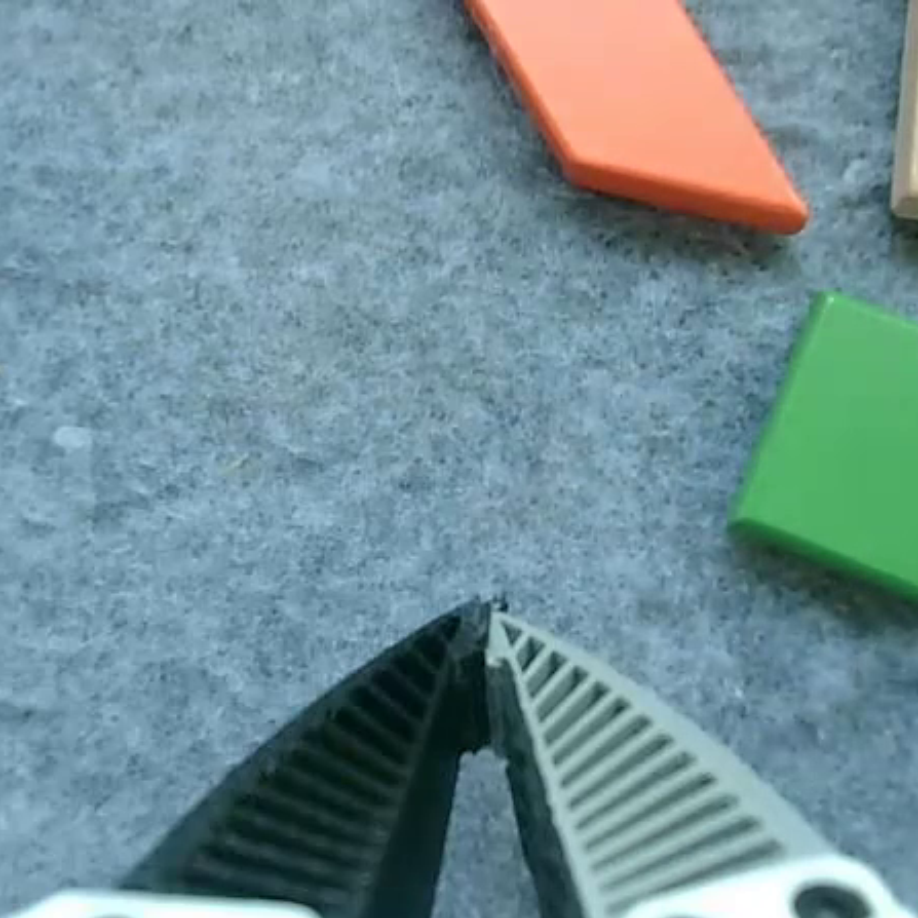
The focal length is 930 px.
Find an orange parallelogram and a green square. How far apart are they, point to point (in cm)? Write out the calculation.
Orange parallelogram: pixel (631, 103), depth ≈ 13.1 cm
Green square: pixel (900, 452), depth ≈ 12.4 cm
Difference across the image ≈ 6.1 cm
Depth difference = 13.1 - 12.4 = 0.7 cm
Distance = sqrt(difference across the image^2 + depth difference^2) = sqrt(6.1^2 + 0.7^2) = 6.1 cm
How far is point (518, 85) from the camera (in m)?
0.134
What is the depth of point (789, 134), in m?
0.138
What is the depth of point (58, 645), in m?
0.140
